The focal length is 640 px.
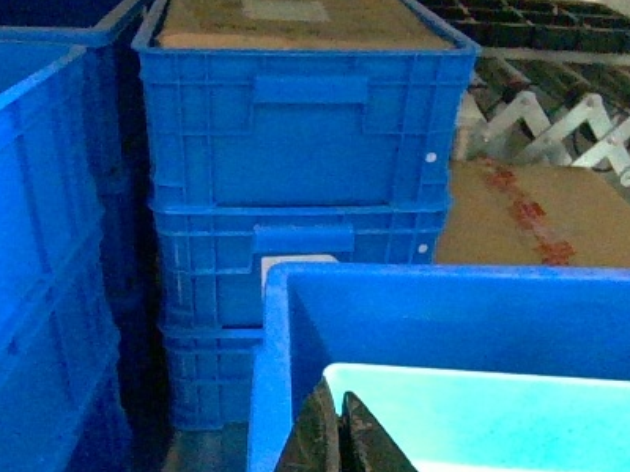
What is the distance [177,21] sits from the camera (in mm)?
630

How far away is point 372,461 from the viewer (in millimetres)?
80

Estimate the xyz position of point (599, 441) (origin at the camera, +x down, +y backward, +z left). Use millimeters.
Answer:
(168, -526, -231)

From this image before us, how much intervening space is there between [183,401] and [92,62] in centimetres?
40.2

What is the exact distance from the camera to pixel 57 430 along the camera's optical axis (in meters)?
0.544

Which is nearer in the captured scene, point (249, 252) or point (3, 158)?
point (3, 158)

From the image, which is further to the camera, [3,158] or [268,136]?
[268,136]

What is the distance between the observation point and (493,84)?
1.161 meters

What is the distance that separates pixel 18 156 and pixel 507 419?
0.426m

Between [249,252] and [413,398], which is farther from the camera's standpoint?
[249,252]

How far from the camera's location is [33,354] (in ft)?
1.608

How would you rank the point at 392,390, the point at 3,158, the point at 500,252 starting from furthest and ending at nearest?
the point at 500,252 > the point at 392,390 > the point at 3,158

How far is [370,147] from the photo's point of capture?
2.086 ft

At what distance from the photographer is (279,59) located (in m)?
0.576

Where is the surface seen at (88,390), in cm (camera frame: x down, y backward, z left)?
(15.4, -61.2, 22.4)

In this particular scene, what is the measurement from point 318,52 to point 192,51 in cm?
11.0

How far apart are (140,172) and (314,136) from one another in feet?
0.709

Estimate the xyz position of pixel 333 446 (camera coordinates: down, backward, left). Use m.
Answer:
(0.029, -0.086, -0.002)

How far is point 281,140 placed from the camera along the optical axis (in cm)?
61.5

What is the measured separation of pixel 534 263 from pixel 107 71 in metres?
0.570

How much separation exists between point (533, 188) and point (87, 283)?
2.393 ft

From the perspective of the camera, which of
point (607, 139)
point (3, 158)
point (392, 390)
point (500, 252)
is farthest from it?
point (607, 139)

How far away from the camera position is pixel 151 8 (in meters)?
0.691
